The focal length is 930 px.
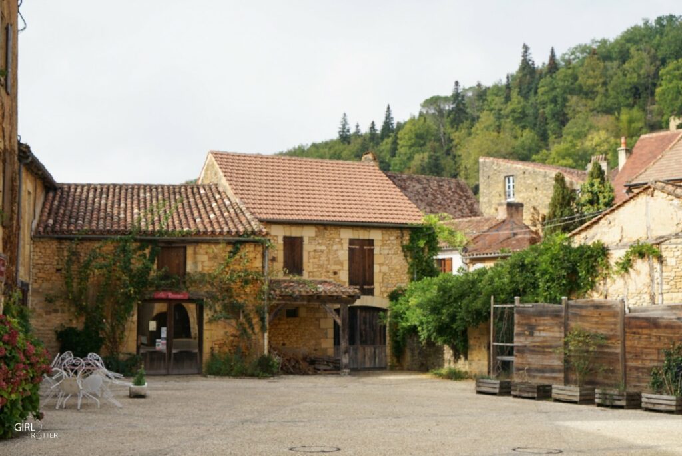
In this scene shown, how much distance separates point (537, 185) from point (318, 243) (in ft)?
61.4

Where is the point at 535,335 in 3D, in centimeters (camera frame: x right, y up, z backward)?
(383, -212, -1823)

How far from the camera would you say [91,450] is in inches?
385

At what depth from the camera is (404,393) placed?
19.1 metres

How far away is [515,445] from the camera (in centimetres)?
1062

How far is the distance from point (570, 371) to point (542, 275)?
396cm

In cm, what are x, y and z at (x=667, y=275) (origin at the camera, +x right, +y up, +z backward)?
(682, -100, -1936)

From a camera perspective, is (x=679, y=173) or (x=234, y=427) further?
(x=679, y=173)

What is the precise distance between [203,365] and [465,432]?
1313 cm

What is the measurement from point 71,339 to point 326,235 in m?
7.79

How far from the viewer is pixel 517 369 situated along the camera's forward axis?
18625 mm

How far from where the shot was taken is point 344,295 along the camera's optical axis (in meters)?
24.3

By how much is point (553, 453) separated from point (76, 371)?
32.8 feet

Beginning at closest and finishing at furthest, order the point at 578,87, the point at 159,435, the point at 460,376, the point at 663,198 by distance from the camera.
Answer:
the point at 159,435 < the point at 663,198 < the point at 460,376 < the point at 578,87

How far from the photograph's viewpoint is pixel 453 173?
71.6m

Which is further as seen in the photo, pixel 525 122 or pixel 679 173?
pixel 525 122

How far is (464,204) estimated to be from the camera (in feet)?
132

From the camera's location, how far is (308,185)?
28.7 metres

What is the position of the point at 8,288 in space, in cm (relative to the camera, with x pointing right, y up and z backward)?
(-564, -102, -1570)

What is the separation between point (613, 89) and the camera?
7569cm

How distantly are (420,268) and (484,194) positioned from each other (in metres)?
18.3

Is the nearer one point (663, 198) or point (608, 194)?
point (663, 198)

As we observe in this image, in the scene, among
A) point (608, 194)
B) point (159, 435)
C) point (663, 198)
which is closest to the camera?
point (159, 435)
